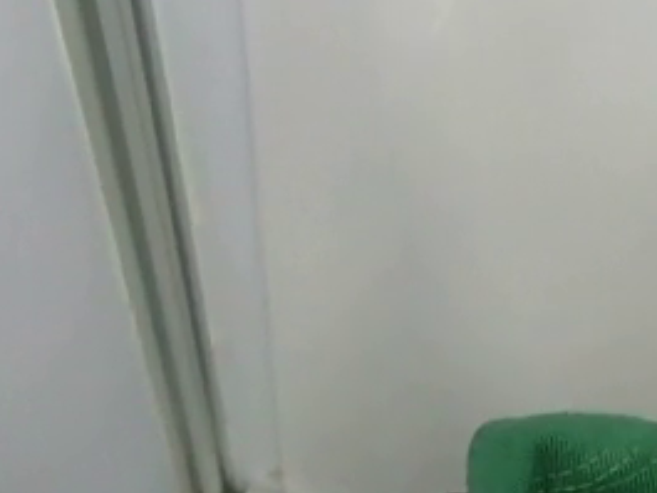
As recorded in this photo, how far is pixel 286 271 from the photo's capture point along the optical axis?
0.636 meters

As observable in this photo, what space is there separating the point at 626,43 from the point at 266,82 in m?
0.180

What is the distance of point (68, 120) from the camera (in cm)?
53.5

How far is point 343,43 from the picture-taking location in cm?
51.6

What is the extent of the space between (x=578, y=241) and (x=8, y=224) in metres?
0.267

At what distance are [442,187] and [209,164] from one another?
0.426 ft

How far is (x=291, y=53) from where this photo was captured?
0.530 meters

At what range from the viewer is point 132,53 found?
537 mm

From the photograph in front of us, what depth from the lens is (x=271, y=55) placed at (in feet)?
1.760

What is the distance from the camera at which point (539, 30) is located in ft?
1.548

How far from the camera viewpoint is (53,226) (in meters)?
0.536

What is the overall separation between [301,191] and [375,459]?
0.229m

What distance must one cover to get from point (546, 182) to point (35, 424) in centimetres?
27.8

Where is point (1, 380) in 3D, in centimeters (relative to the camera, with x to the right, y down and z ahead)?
(-14.6, 6.3, 51.3)

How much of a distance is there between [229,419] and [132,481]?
3.62 inches

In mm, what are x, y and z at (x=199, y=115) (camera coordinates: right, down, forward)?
(-62, -65, 577)

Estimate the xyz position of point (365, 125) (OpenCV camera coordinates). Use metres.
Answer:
(0.021, -0.059, 0.543)

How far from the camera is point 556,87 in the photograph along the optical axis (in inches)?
19.15
